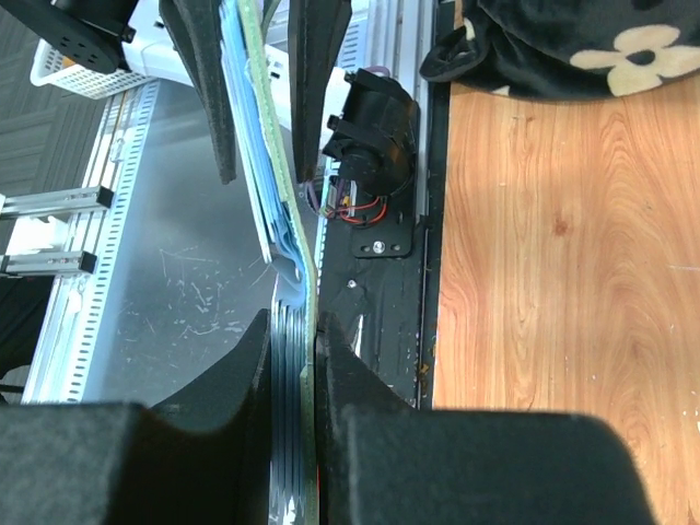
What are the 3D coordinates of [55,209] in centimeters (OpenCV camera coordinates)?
(-49.4, -8.9, 75.4)

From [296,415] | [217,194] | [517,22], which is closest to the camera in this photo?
[296,415]

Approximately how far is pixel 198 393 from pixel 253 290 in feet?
1.655

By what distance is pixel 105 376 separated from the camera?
0.622 m

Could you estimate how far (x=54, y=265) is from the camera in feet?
2.293

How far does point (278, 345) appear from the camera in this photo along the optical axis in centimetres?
12.0

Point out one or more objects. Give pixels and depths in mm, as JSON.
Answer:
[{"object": "holder", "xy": [282, 235], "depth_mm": 112}]

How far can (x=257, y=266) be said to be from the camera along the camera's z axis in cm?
58.8

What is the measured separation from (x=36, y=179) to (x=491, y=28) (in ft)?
7.945

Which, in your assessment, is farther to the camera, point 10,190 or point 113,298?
point 10,190

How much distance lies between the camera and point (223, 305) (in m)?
0.585

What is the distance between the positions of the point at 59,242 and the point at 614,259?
785 millimetres

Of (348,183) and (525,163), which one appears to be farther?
(348,183)

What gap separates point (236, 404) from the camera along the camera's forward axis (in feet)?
0.249

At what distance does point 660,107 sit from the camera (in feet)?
1.559

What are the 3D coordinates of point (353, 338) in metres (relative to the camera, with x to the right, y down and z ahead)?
(0.003, 0.082, 0.510)

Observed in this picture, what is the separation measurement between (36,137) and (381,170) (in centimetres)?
259.3

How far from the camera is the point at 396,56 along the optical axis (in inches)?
24.25
